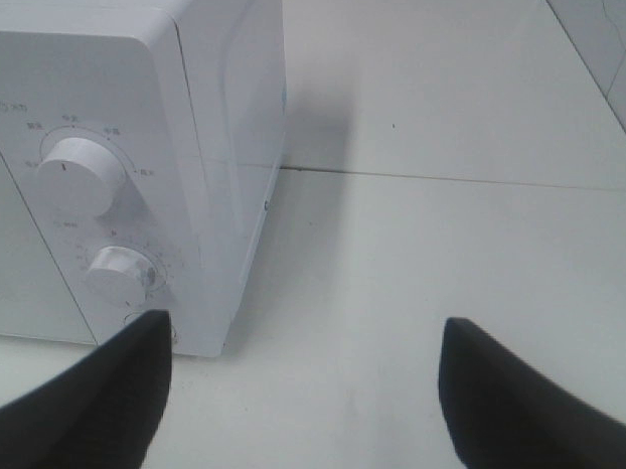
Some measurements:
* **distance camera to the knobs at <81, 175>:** 0.24 metres
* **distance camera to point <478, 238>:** 0.47 metres
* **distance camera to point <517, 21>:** 0.82 metres
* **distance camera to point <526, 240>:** 0.47 metres
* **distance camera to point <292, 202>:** 0.51 metres
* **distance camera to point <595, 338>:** 0.39 metres
